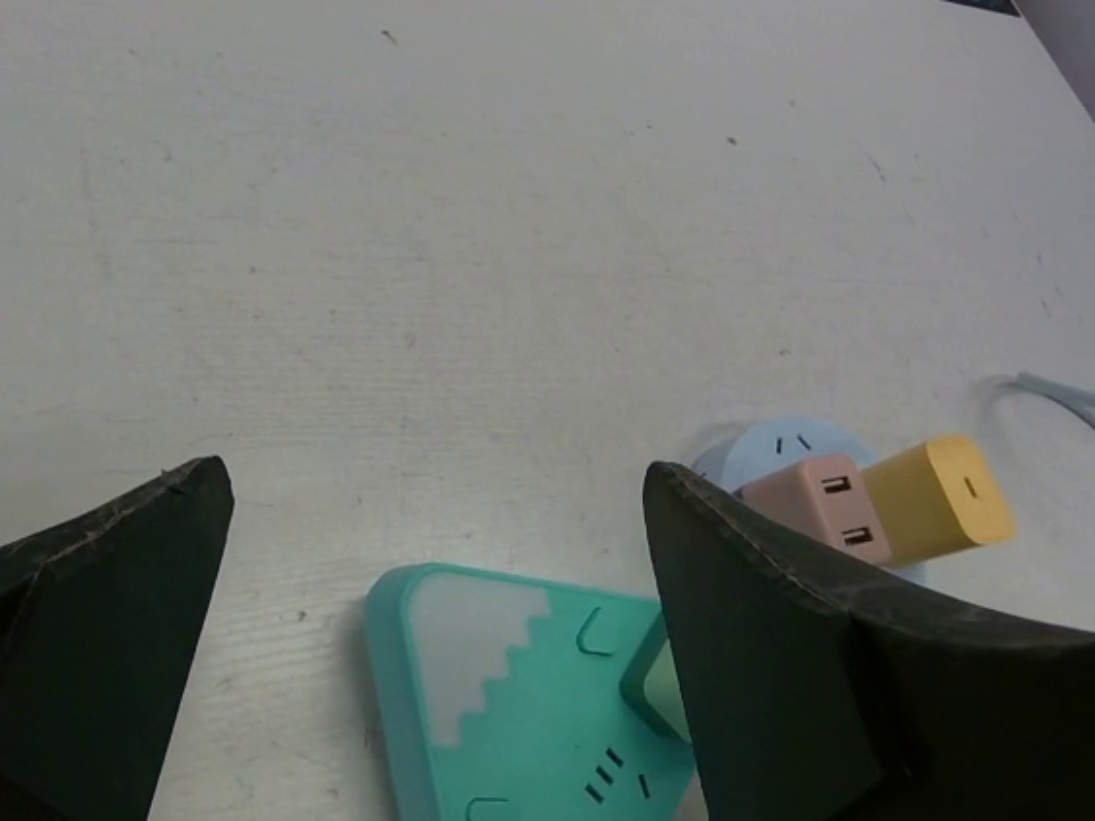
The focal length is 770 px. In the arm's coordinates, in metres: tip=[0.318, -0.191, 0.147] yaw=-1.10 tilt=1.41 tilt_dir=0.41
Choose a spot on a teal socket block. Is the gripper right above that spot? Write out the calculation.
Teal socket block: at (517, 744)
Where the gripper would land: (314, 622)
Offset right in the picture ≈ 0.056 m
Offset up in the picture ≈ -0.040 m
Picture right, in the arm's axes = (cos(yaw), sin(yaw)) = (cos(-1.10), sin(-1.10)) = (0.454, -0.891)
Picture up, in the arm's axes = (-sin(yaw), cos(yaw)) = (0.891, 0.454)
Move = offset right × picture right + offset up × picture up = 0.056 × (0.454, -0.891) + (-0.040) × (0.891, 0.454) = (-0.010, -0.068) m
Target = tip + move = (0.318, -0.191) + (-0.010, -0.068) = (0.308, -0.259) m
Length of the move = √((-0.010)² + (-0.068)²) = 0.069 m
Lined up (within 0.02 m)? 0.069 ≥ 0.02, so no
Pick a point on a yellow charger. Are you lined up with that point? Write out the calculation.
Yellow charger: at (934, 493)
Where the gripper would land: (314, 622)
Offset right in the picture ≈ 0.213 m
Offset up in the picture ≈ 0.048 m
Picture right, in the arm's axes = (cos(yaw), sin(yaw)) = (cos(-1.10), sin(-1.10)) = (0.454, -0.891)
Picture up, in the arm's axes = (-sin(yaw), cos(yaw)) = (0.891, 0.454)
Move = offset right × picture right + offset up × picture up = 0.213 × (0.454, -0.891) + 0.048 × (0.891, 0.454) = (0.139, -0.168) m
Target = tip + move = (0.318, -0.191) + (0.139, -0.168) = (0.457, -0.359) m
Length of the move = √(0.139² + (-0.168)²) = 0.218 m
Lined up (within 0.02 m)? 0.218 ≥ 0.02, so no
